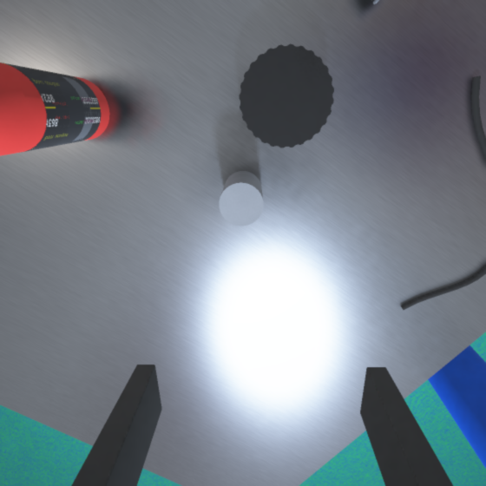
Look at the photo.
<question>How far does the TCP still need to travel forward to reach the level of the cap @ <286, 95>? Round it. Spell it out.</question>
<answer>Thirteen centimetres.</answer>
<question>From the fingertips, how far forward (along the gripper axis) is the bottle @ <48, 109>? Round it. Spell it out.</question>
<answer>Eight centimetres.</answer>
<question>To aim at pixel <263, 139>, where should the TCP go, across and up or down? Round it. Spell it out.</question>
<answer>Right by zero centimetres / up by nine centimetres.</answer>
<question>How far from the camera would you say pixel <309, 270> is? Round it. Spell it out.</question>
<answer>Twenty-eight centimetres.</answer>
